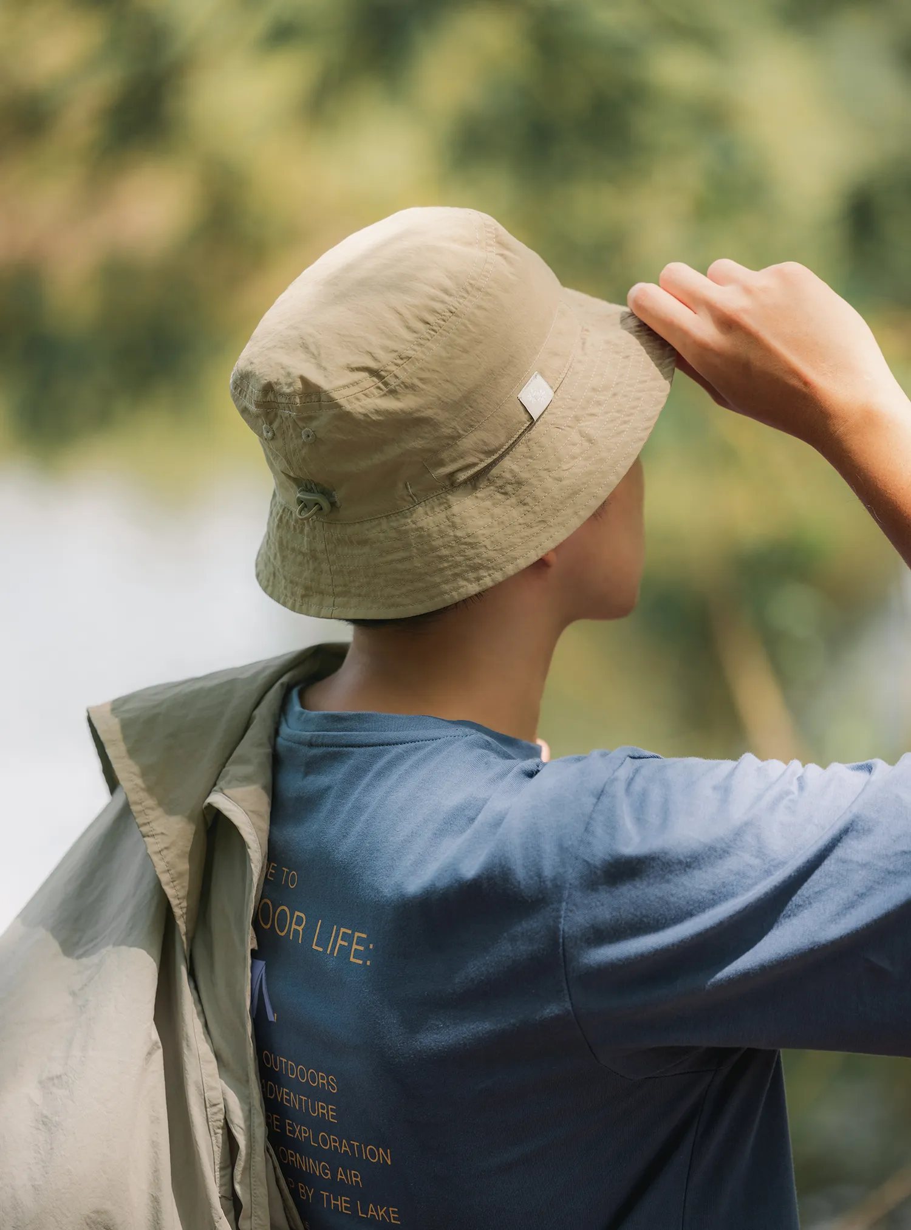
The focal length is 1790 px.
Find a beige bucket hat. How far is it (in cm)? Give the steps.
Location: (438, 415)
Edges: (257, 559), (589, 297)
Size in the image = sqrt((589 - 257)^2 + (559 - 297)^2) = 423 px
True size: about 25.5 cm
Distance from the camera = focal length * true size / size in the image = 1790 * 25.5 / 423 = 107.9 cm
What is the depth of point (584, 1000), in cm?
95.3
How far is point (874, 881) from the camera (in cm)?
90.6
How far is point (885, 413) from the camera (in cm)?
105.5
